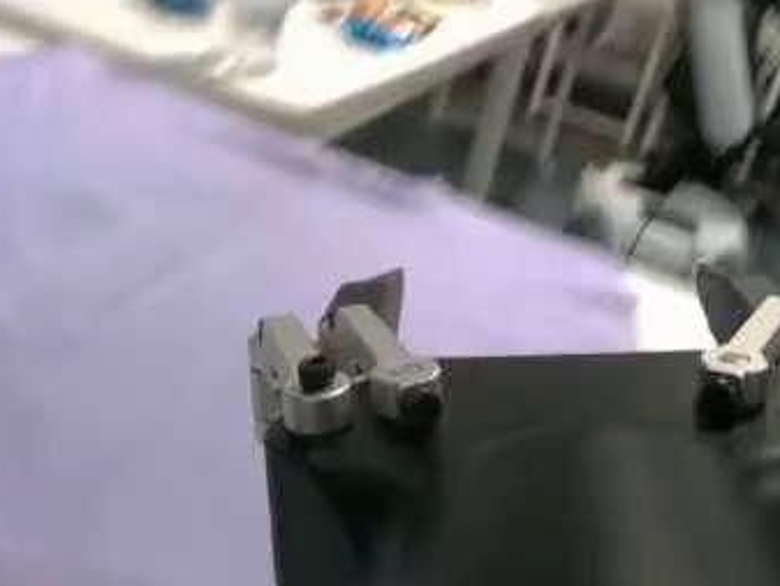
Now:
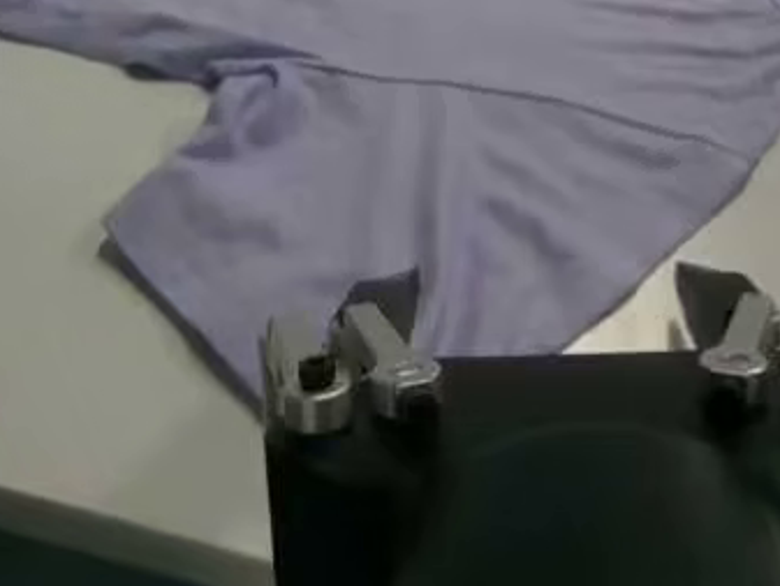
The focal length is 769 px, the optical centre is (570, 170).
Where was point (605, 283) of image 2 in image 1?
out of view
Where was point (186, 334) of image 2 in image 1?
out of view
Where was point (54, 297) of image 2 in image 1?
out of view
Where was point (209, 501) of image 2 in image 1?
out of view
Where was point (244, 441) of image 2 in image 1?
out of view
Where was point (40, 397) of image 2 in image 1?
out of view
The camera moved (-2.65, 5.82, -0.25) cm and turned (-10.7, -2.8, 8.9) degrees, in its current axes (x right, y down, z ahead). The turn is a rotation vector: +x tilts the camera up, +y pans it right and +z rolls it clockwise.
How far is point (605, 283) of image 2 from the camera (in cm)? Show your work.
Same point in image 1: out of view, so can't triangulate
Depth ~ 25.0 cm
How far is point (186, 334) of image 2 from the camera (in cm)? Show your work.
Same point in image 1: out of view, so can't triangulate
Depth ~ 22.3 cm
